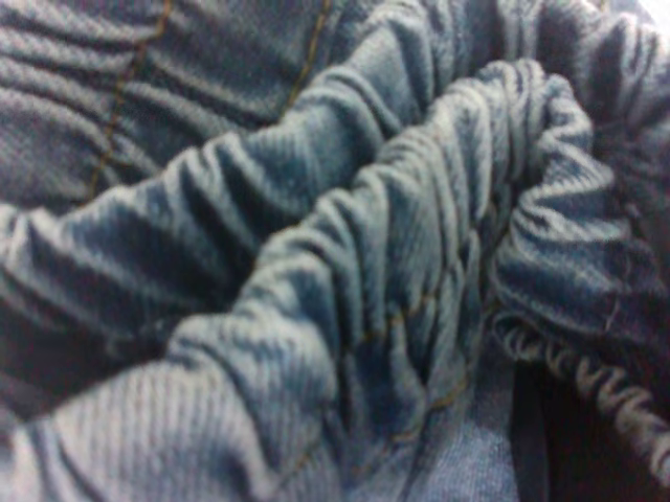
The distance from the camera to point (606,484) is 0.084 m.
